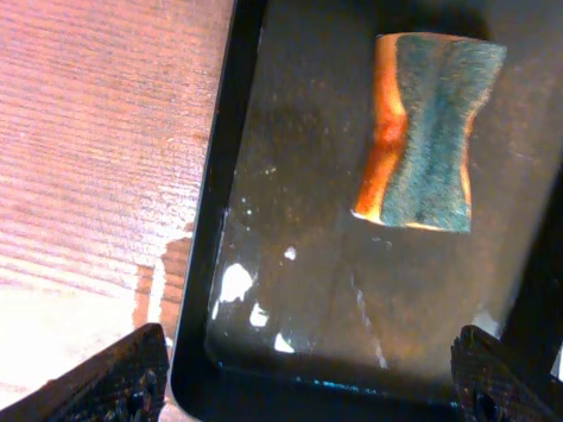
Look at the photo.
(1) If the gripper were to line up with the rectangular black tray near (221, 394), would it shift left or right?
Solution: Left.
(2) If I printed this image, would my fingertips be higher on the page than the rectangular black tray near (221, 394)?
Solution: Yes.
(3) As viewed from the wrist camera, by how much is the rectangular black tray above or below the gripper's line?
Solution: 10.6 cm down.
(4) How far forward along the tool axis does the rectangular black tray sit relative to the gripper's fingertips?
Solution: 6.9 cm.
